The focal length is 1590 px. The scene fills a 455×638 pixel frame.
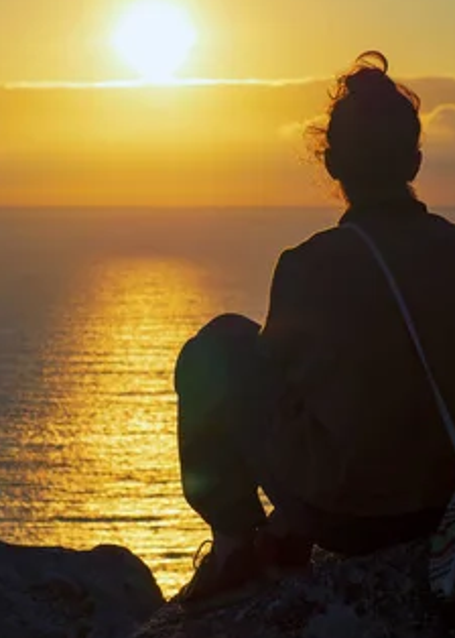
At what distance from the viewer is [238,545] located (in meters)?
6.87

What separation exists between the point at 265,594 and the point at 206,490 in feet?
1.63

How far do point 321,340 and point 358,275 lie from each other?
29 cm

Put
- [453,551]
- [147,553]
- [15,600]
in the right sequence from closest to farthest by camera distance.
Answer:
[453,551] < [15,600] < [147,553]

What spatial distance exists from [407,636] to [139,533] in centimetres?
6285

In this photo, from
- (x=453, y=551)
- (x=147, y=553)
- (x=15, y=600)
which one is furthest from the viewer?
(x=147, y=553)

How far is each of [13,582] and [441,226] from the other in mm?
4522

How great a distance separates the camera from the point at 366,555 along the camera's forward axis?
6450mm

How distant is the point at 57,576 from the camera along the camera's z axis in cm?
1014

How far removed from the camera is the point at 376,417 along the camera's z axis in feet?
20.0

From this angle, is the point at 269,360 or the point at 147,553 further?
the point at 147,553

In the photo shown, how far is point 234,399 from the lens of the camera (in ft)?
21.5

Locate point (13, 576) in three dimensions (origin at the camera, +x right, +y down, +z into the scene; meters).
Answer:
(-1.33, 1.59, 9.83)

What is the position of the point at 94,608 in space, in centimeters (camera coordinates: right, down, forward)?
(-83, 181, 998)

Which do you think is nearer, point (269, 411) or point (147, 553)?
point (269, 411)

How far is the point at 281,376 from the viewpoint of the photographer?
6.37 meters

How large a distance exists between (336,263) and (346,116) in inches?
23.3

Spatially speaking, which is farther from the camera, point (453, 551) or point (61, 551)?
point (61, 551)

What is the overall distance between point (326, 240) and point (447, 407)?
31.3 inches

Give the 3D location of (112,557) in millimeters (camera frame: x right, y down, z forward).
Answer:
(-781, 1623, 10826)

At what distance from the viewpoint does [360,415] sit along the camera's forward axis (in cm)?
610

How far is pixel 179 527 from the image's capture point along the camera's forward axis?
69782mm

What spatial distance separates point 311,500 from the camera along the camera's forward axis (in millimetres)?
6346
